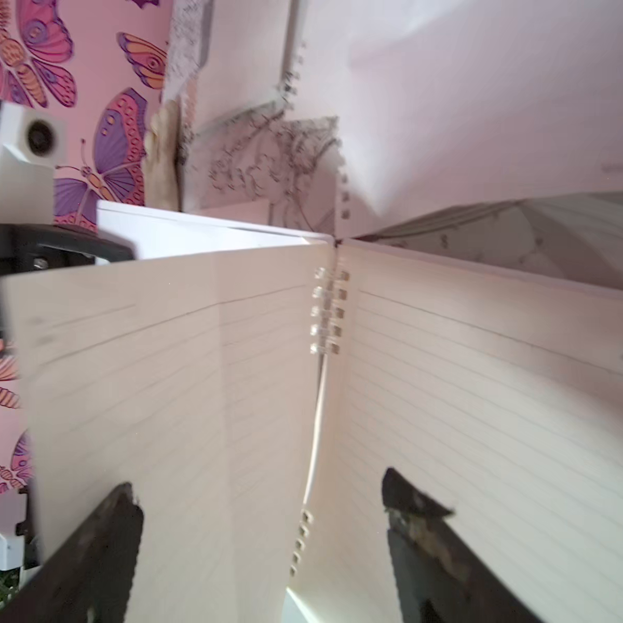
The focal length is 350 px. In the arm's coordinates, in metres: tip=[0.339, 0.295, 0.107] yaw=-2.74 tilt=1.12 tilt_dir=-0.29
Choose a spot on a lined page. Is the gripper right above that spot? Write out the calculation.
Lined page: pixel (567, 407)
Going straight down, the gripper lands at: (457, 456)
Gap right in the picture ~ 0.039 m
Gap up in the picture ~ 0.023 m
Picture right, in the arm's axes = (cos(yaw), sin(yaw)) = (cos(-2.74), sin(-2.74)) = (-0.920, -0.391)
Picture up, in the arm's axes = (-sin(yaw), cos(yaw)) = (0.391, -0.920)
Move = gap right * picture right + gap up * picture up = 0.039 * (-0.920, -0.391) + 0.023 * (0.391, -0.920) = (-0.027, -0.036) m
Goal = tip + move = (0.339, 0.295) + (-0.027, -0.036) = (0.312, 0.259) m
Distance to move = sqrt((-0.027)**2 + (-0.036)**2) = 0.045 m
Lined up (within 0.02 m)? 0.045 >= 0.02, so no
